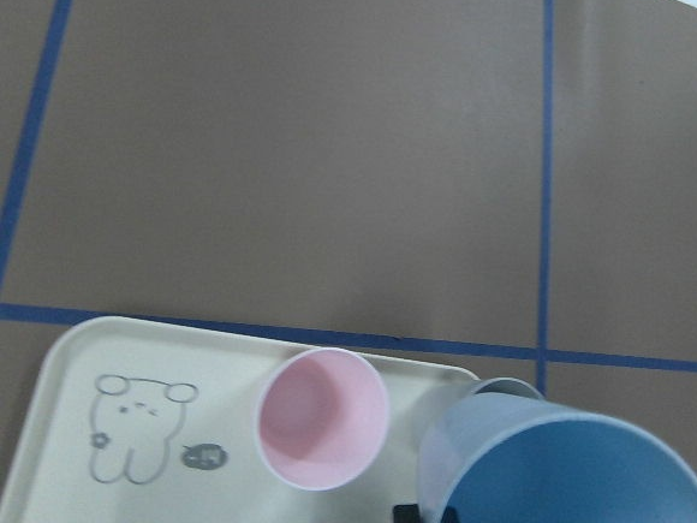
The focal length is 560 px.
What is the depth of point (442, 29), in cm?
50.6
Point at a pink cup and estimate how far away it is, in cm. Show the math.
Location: (325, 403)
Opposite edges: (322, 349), (322, 489)
Size in the image = 489 - 349 = 140 px
Actual size ≈ 9.3 cm
Depth = focal length × actual size / size in the image = 560 × 9.3 / 140 = 37.2 cm
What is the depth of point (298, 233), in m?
0.418
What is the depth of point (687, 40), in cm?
67.1
